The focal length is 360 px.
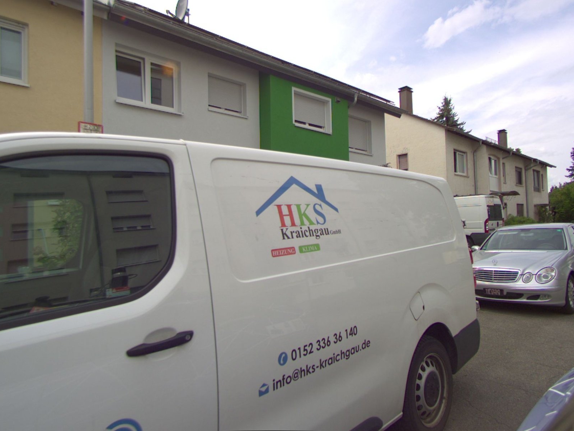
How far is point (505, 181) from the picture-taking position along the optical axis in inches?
923

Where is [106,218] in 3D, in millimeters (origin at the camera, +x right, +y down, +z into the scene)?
(-657, 10, 1266)

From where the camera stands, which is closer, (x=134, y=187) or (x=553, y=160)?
(x=134, y=187)

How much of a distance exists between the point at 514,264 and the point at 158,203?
20.7ft

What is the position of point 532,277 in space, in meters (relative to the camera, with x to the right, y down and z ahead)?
(3.95, 0.96, 5.93)

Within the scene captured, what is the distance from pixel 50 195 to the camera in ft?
3.82

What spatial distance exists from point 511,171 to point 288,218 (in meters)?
29.2

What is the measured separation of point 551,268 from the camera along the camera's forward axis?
230 inches

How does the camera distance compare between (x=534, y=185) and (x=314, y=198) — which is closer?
(x=314, y=198)

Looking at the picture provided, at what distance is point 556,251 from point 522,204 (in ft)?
83.9

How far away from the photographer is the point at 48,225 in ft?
4.28

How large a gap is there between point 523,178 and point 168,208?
109 feet

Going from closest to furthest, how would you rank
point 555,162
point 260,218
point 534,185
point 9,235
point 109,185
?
point 9,235, point 109,185, point 260,218, point 534,185, point 555,162

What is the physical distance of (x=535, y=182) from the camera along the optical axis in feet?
94.7

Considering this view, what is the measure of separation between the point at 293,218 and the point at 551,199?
39479 millimetres

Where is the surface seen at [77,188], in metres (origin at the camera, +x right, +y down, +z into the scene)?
(-0.69, -0.09, 1.15)

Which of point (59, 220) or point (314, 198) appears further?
point (314, 198)

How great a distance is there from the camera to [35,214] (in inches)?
45.5

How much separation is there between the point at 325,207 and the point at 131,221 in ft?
3.63

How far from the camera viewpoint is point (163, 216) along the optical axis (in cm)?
139

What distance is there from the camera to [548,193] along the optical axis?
3279 centimetres

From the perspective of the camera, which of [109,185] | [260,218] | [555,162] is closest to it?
[109,185]

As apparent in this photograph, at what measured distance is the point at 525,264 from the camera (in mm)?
6000
